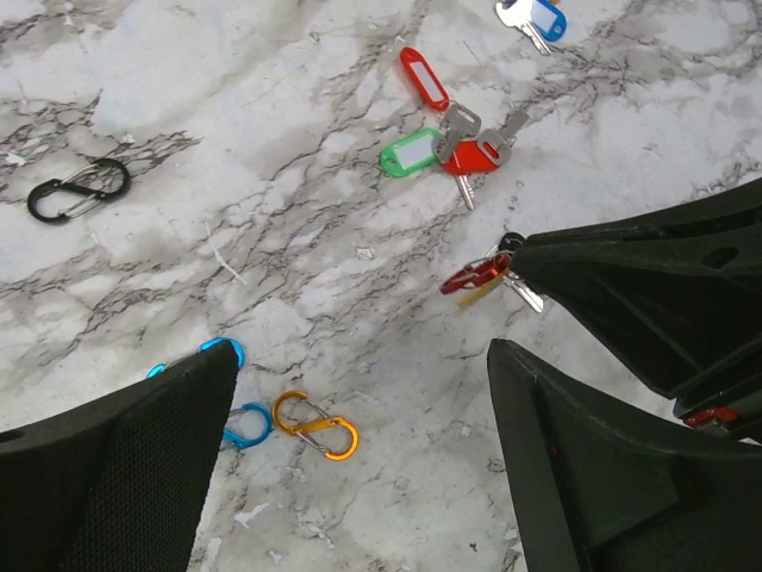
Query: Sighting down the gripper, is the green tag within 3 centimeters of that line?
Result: no
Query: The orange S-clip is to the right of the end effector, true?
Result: no
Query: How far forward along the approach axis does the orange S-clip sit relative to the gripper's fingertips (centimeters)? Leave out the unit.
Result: 2.9
